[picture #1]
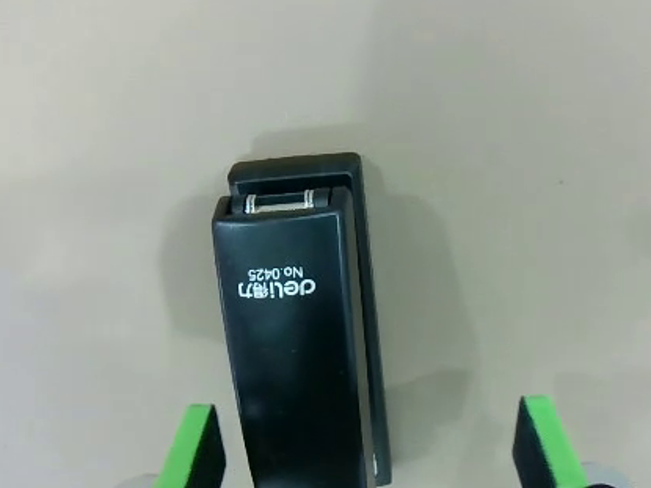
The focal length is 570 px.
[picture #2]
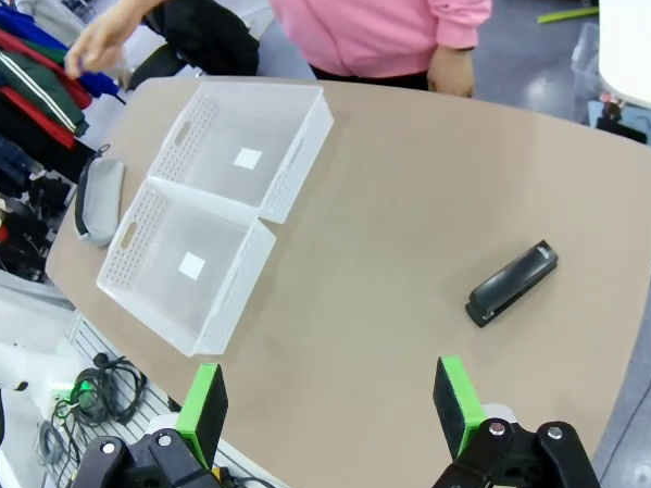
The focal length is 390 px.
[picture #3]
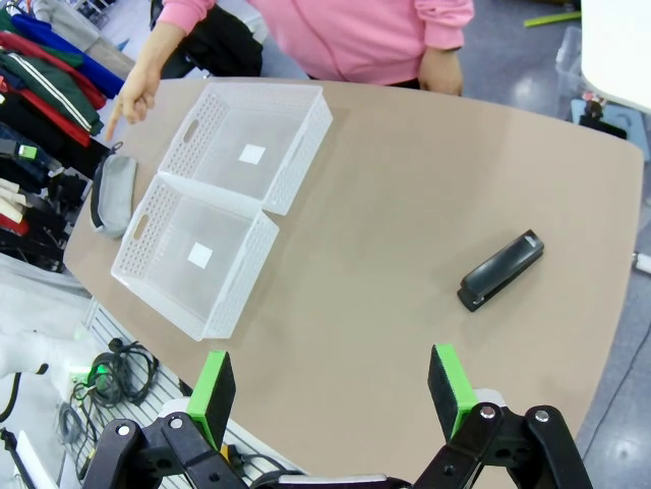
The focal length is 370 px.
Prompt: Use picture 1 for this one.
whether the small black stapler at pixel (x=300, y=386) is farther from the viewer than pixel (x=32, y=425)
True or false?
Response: False.

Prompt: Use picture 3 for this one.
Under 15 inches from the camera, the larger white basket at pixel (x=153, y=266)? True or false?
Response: False.

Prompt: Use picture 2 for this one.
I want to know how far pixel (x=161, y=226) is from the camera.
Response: Close to 27.5 inches.

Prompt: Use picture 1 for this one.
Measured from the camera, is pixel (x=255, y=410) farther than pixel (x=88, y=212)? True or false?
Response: False.

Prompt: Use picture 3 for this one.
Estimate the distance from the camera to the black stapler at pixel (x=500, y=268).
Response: Approximately 15.0 inches.

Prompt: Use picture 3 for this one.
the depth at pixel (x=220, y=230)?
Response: Estimated at 24.9 inches.

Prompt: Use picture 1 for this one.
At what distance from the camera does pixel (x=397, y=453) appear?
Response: I'd say 7.4 inches.

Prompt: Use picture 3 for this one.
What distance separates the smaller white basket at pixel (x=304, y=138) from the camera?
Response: Around 21.5 inches.

